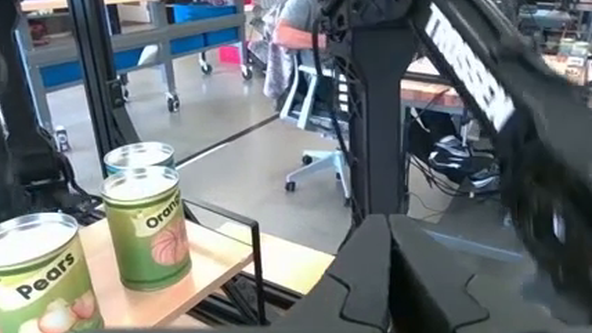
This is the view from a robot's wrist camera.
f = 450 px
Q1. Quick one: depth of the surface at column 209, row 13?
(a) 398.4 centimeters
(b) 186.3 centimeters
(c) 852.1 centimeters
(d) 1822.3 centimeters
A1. (a)

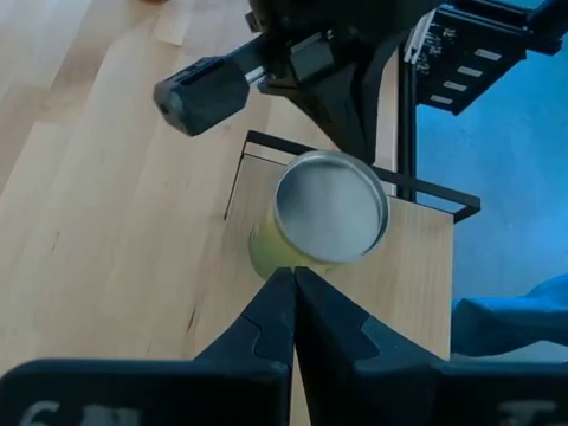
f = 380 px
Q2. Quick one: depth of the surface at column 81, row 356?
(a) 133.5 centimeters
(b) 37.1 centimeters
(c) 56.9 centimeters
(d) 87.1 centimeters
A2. (b)

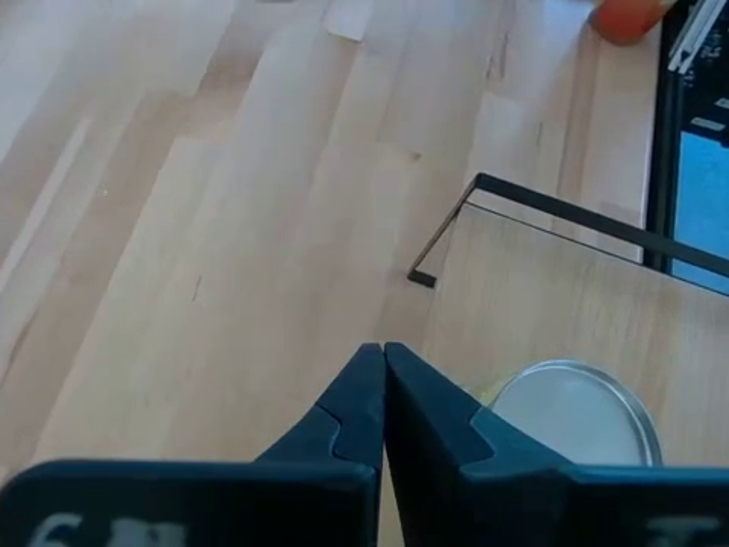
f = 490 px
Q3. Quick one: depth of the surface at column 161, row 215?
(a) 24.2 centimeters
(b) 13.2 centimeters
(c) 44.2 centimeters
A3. (c)

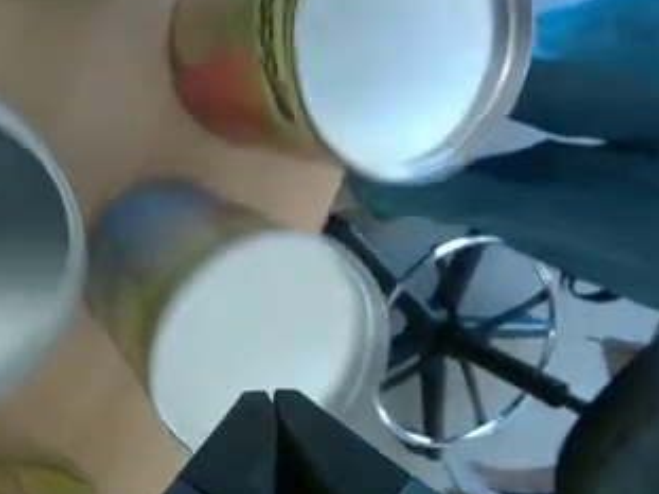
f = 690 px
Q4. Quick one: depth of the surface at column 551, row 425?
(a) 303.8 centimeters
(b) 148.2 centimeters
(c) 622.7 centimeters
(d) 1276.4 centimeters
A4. (b)

